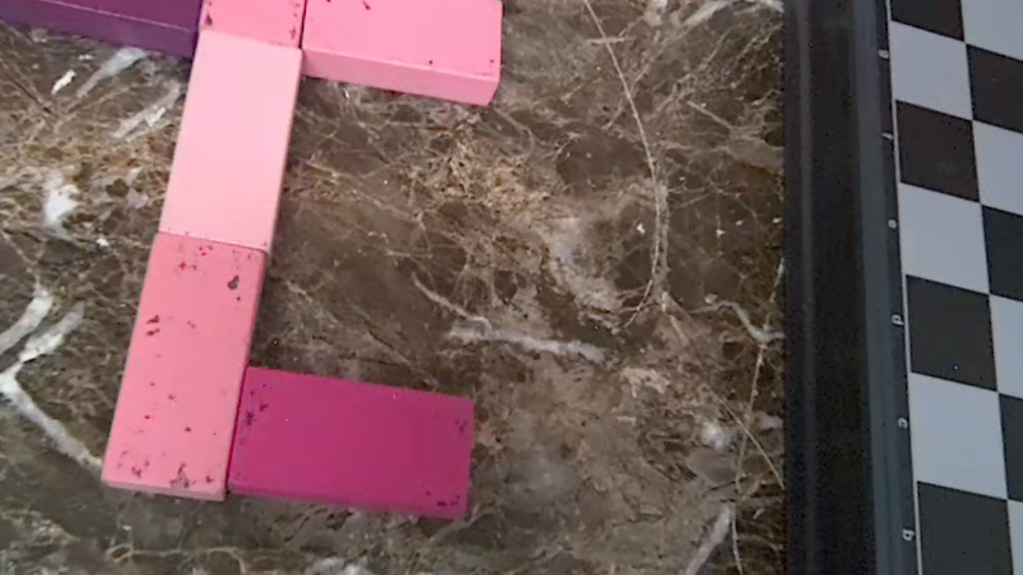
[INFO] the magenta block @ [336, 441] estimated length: 6.0 centimetres.
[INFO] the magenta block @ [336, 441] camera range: 21.6 centimetres.
